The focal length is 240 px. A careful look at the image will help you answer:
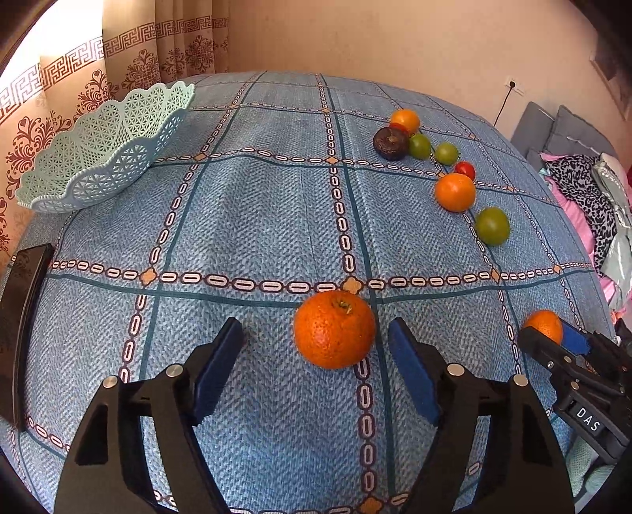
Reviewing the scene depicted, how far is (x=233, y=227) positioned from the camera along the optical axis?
0.154 m

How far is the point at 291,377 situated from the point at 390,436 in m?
0.061

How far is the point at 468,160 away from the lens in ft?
0.857

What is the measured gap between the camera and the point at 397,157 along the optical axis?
0.223 meters

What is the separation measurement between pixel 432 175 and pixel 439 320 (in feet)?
0.538

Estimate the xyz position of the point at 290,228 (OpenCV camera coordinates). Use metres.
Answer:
(-0.015, -0.021, 0.163)

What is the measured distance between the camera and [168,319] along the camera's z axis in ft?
0.370

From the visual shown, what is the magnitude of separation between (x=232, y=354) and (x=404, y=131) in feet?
0.884

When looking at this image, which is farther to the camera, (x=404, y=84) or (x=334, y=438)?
(x=404, y=84)

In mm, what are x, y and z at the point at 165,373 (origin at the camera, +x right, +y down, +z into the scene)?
(-51, 40, 66)

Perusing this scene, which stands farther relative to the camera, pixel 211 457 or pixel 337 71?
pixel 337 71

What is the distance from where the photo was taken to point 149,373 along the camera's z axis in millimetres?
94

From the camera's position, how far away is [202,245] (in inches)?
5.58

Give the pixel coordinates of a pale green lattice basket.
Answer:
[106,146]

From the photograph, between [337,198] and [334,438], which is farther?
[337,198]

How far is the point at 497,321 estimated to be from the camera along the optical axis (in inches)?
5.33

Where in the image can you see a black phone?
(23, 316)

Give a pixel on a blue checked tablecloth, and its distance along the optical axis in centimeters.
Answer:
(256, 221), 16.3 centimeters

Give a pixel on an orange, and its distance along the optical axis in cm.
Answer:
(335, 328), 9.6 cm

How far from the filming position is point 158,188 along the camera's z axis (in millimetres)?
165

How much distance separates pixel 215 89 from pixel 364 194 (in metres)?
0.322
